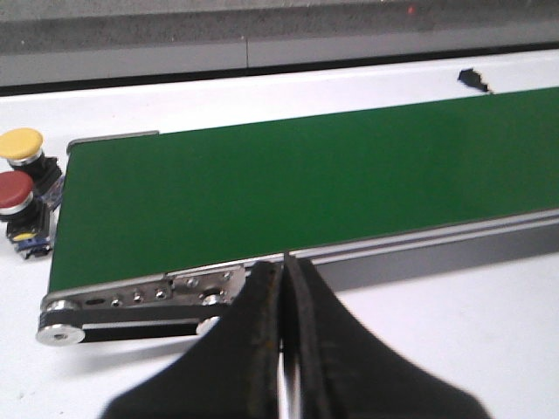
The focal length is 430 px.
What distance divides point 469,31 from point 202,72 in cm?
37.3

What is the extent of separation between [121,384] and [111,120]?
0.308m

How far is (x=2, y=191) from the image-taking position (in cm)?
33.2

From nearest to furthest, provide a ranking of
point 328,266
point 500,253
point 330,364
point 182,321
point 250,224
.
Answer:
1. point 330,364
2. point 182,321
3. point 250,224
4. point 328,266
5. point 500,253

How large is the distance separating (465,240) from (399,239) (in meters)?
0.059

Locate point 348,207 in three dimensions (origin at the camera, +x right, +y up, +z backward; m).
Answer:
(0.053, -0.012, -0.337)

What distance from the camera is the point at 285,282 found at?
100 millimetres

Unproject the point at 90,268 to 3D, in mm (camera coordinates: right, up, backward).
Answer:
(-128, -52, -293)

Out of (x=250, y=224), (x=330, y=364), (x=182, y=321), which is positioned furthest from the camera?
(x=250, y=224)

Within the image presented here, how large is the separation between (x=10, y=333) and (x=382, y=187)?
31.1 cm

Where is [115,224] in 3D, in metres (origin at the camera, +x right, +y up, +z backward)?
(-0.122, -0.024, -0.320)

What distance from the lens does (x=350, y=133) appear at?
0.399 metres

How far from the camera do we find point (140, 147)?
0.379m

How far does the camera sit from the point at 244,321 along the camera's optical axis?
0.080 m

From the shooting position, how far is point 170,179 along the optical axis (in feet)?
1.160

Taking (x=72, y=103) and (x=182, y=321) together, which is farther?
(x=72, y=103)

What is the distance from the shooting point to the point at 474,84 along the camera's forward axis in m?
0.571

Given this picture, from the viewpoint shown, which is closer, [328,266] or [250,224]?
[250,224]

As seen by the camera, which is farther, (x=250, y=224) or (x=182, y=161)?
(x=182, y=161)

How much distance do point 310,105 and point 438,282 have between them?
26.9 centimetres

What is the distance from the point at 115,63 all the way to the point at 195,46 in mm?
100

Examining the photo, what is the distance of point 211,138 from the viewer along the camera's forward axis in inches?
15.36

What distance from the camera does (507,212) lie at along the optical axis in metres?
0.336
